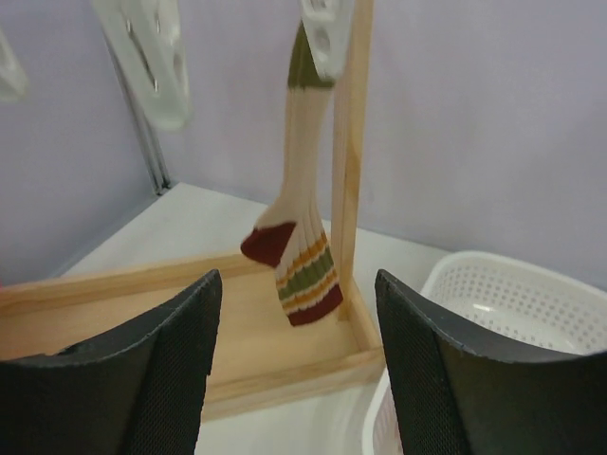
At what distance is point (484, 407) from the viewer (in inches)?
2.41

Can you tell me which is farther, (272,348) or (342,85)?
(272,348)

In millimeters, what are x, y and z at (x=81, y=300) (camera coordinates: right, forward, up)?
(-337, 561, -111)

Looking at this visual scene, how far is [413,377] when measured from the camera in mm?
99

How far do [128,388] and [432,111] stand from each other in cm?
55.7

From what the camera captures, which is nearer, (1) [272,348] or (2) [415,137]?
(1) [272,348]

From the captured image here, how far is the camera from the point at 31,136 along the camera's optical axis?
589 millimetres

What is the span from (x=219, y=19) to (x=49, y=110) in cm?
31.7

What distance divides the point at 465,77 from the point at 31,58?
63.9 cm

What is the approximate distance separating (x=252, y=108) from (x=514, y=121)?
417mm

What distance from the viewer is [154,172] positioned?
0.840m

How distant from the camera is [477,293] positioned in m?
0.531

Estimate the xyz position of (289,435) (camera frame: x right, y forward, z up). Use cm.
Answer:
(-1.3, 41.6, -23.5)

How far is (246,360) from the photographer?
48.4 centimetres

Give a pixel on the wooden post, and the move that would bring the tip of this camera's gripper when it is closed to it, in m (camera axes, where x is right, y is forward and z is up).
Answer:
(349, 142), offset (0.047, 0.201, 0.102)

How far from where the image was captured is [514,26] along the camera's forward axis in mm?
442

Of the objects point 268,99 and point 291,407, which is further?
point 268,99

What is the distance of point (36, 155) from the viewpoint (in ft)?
1.982
